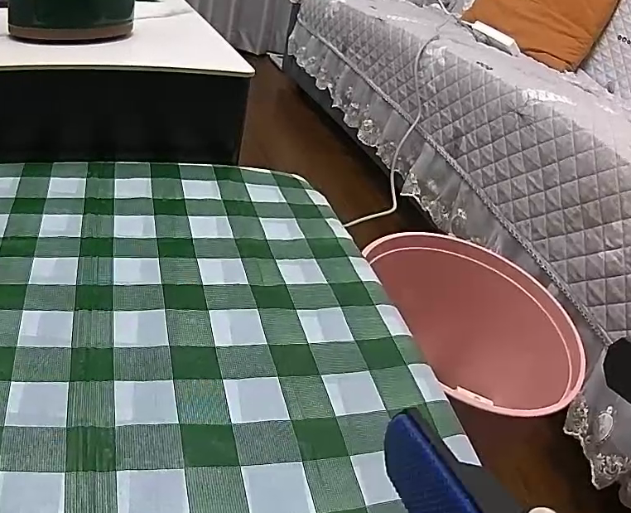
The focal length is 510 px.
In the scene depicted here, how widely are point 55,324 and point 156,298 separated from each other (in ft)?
0.225

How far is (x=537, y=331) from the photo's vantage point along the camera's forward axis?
524mm

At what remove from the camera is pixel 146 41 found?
1.631 ft

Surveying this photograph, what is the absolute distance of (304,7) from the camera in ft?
5.388

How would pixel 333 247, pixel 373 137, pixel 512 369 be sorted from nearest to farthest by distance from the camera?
pixel 333 247, pixel 512 369, pixel 373 137

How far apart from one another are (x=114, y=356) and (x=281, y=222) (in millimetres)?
203

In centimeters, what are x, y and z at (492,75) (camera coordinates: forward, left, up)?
(87.0, -34.3, 32.6)

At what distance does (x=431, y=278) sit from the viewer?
1.874 feet

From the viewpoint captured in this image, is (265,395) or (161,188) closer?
(265,395)

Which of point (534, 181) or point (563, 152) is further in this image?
point (534, 181)

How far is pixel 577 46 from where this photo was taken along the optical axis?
1.274 metres

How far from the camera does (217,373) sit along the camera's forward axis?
0.280m

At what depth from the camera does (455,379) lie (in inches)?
24.06

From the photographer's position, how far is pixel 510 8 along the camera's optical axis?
1.425 m

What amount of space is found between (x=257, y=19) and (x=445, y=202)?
162.0 centimetres

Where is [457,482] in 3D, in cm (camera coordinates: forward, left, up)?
(8.8, -2.9, -4.1)

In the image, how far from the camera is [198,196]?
43.3cm

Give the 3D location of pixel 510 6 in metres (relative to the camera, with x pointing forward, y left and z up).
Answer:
(1.426, -0.675, 0.783)

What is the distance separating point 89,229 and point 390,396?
249 mm

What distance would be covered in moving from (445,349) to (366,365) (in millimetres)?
322

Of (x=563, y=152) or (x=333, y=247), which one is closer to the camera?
(x=333, y=247)

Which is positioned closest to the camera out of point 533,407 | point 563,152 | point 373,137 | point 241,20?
point 533,407

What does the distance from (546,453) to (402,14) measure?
45.85 inches
